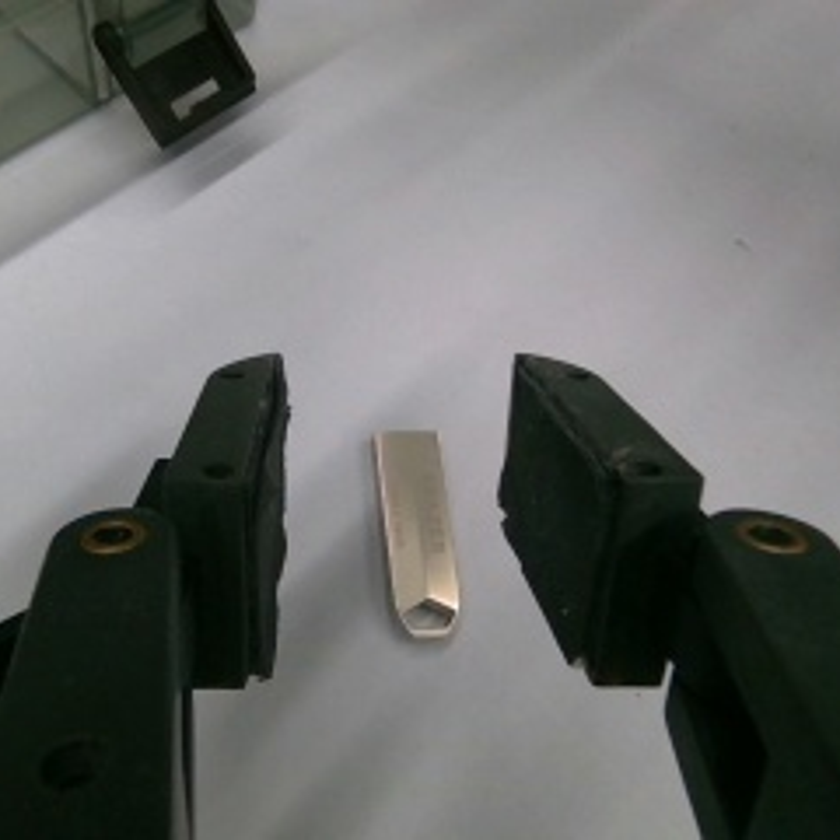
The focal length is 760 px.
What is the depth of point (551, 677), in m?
0.136
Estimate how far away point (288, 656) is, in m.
0.130
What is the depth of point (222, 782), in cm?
12.0
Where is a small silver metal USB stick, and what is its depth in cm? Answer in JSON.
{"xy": [414, 533], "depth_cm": 13.8}
